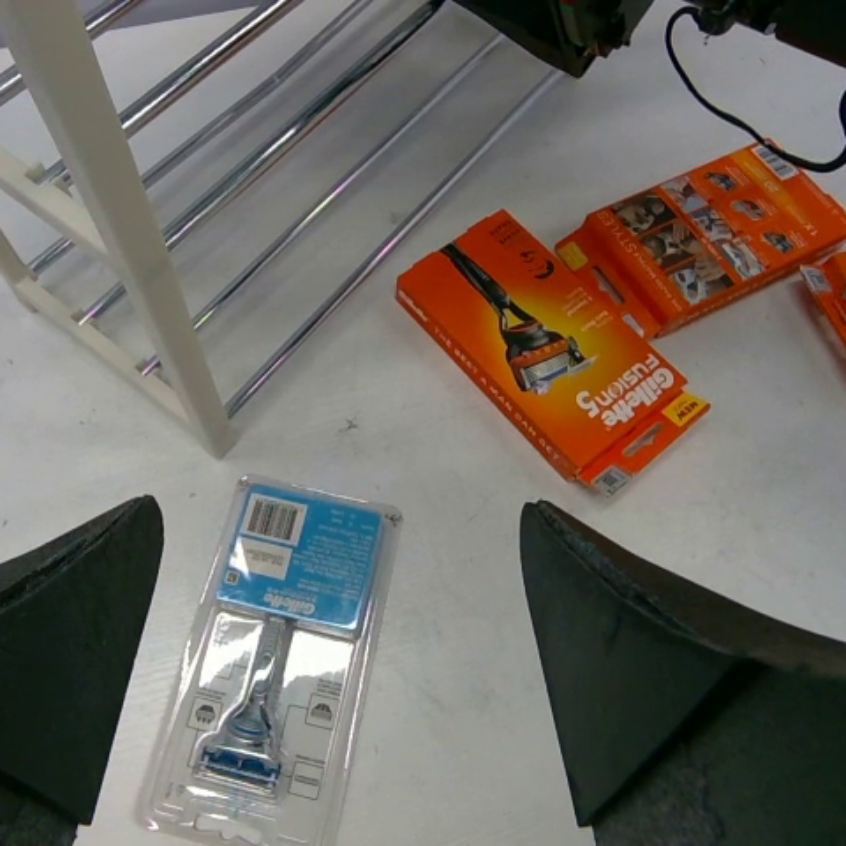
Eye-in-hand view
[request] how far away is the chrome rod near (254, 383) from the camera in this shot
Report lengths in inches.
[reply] ~17.7 in
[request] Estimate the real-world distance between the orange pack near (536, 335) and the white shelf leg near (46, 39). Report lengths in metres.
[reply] ~0.337 m
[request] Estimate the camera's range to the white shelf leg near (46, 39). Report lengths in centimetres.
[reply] ~17.1 cm
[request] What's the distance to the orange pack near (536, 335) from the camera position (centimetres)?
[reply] ~44.7 cm
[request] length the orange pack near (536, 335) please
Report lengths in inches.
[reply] ~7.6 in
